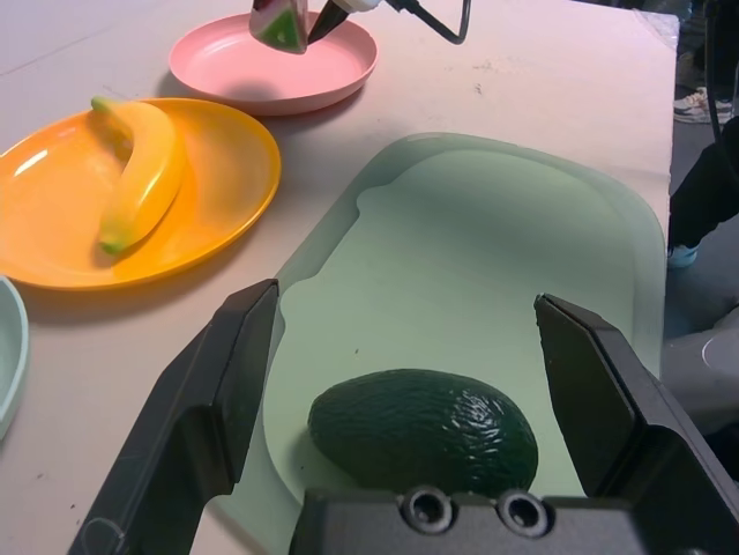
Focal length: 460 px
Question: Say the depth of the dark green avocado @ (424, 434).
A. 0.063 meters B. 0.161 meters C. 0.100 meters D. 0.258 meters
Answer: B

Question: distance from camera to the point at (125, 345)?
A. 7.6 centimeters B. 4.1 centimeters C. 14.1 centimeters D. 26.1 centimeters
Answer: D

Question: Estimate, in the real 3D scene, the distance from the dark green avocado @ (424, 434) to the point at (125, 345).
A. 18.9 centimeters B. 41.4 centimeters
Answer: A

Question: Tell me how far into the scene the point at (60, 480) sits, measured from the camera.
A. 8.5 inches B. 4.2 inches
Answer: A

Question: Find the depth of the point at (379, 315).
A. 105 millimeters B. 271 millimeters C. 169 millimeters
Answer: B

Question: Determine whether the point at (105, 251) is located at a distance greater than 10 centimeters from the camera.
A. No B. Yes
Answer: B

